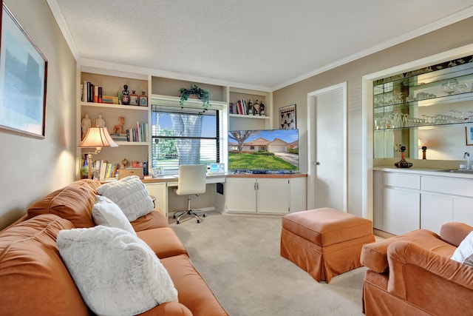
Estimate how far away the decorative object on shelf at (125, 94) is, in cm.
372.1
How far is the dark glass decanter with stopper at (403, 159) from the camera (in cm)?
314.6
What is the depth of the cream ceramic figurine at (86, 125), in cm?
344.1
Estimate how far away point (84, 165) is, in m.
3.301
